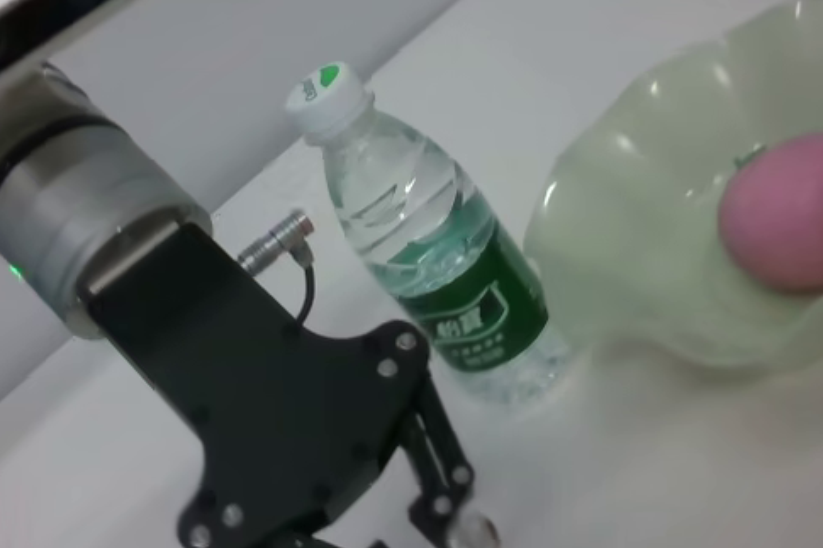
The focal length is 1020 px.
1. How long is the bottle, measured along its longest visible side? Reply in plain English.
The actual length of the bottle is close to 18.1 cm.
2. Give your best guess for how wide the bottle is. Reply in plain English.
The physical width of the bottle comes out to 5.7 cm.
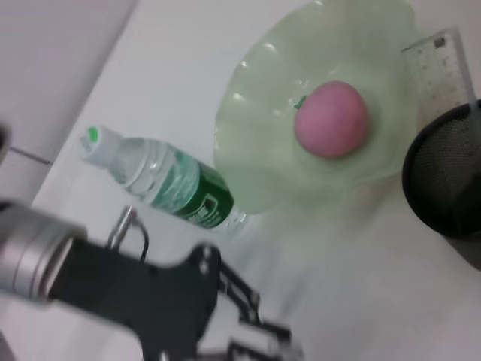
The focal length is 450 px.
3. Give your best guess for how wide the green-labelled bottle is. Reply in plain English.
The physical width of the green-labelled bottle comes out to 5.5 cm.
